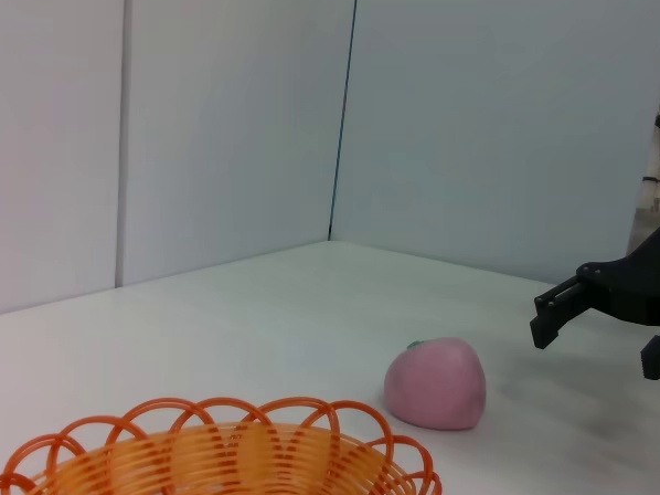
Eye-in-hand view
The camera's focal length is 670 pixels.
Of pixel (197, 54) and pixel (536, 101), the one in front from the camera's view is pixel (197, 54).
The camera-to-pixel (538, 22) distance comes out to 28.9 inches.
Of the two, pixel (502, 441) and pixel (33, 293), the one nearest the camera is pixel (502, 441).
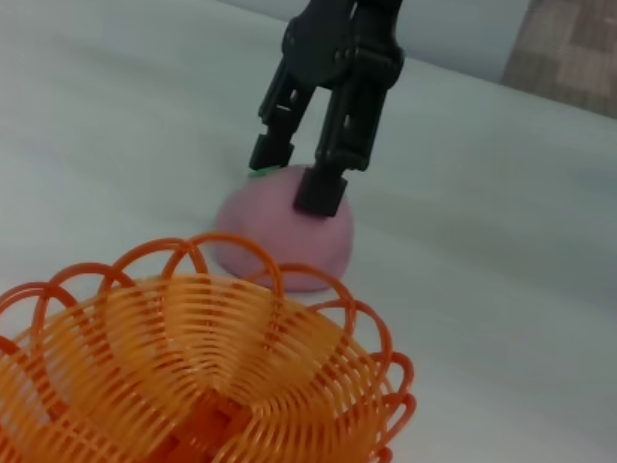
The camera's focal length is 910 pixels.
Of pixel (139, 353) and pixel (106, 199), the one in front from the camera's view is pixel (139, 353).
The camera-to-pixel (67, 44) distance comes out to 24.1 inches.
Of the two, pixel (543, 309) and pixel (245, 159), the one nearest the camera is pixel (543, 309).
